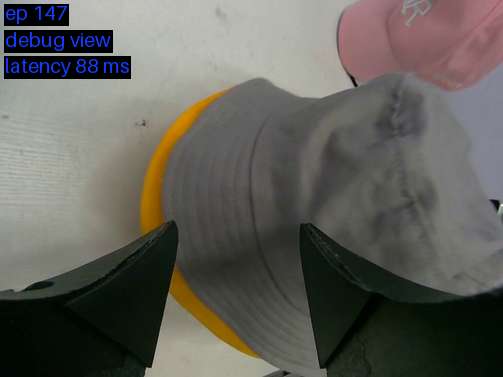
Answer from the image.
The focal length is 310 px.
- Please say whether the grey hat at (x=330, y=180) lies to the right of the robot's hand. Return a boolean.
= true
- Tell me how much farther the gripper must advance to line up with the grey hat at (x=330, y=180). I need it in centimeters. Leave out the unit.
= 1.8
